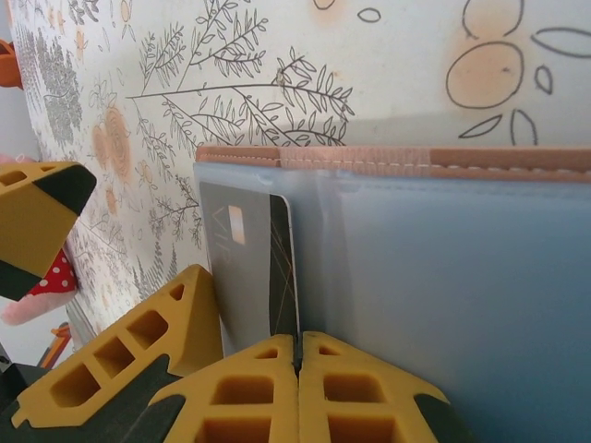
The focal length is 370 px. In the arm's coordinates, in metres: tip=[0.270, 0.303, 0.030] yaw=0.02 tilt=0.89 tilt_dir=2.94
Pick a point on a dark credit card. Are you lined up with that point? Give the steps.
Dark credit card: at (245, 268)
Where the gripper would land if lowered straight down: (342, 330)
Error right in the picture ≈ -0.027 m
Error up in the picture ≈ 0.015 m
Picture right, in the arm's axes = (cos(yaw), sin(yaw)) = (cos(0.02), sin(0.02)) = (1.000, 0.020)
Picture up, in the arm's axes = (-sin(yaw), cos(yaw)) = (-0.020, 1.000)
Move = error right × picture right + error up × picture up = -0.027 × (1.000, 0.020) + 0.015 × (-0.020, 1.000) = (-0.027, 0.014) m
New position = tip + move = (0.270, 0.303) + (-0.027, 0.014) = (0.243, 0.317) m
Length of the move = √((-0.027)² + 0.014²) = 0.030 m
Lined up (within 0.02 m)? 0.030 ≥ 0.02, so no
